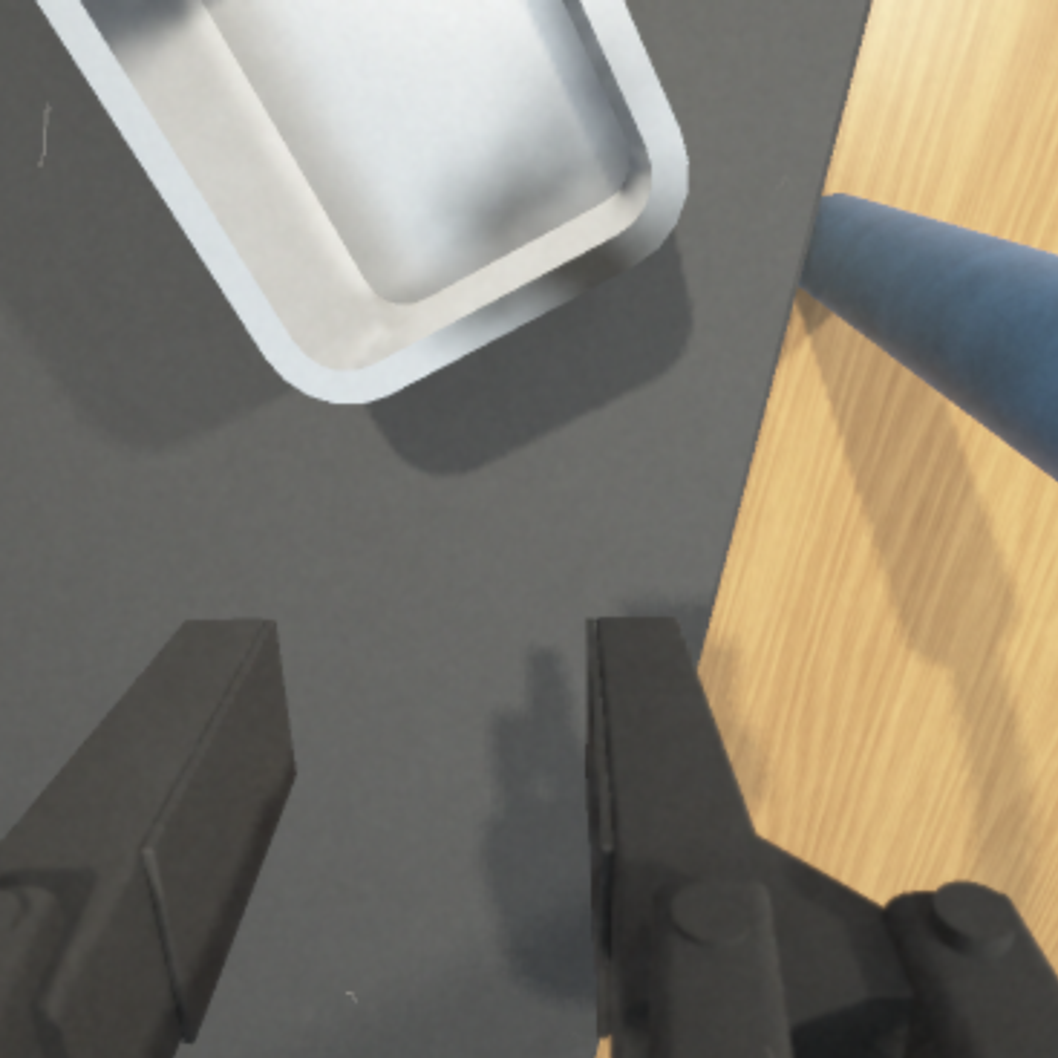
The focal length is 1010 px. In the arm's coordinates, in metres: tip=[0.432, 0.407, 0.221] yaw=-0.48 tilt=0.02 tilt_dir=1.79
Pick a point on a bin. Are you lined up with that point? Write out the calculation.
Bin: pixel (390, 162)
Going straight down, the gripper lands at: (522, 325)
Offset right in the image ≈ -0.033 m
Offset up in the image ≈ 0.042 m
Image right, in the arm's axes = (cos(yaw), sin(yaw)) = (cos(-0.48), sin(-0.48)) = (0.887, -0.462)
Image up, in the arm's axes = (-sin(yaw), cos(yaw)) = (0.462, 0.887)
Move = offset right × image right + offset up × image up = -0.033 × (0.887, -0.462) + 0.042 × (0.462, 0.887) = (-0.010, 0.053) m
Goal = tip + move = (0.432, 0.407) + (-0.010, 0.053) = (0.422, 0.460) m
Distance to move = √((-0.010)² + 0.053²) = 0.054 m
Lined up (within 0.02 m)? 0.054 ≥ 0.02, so no
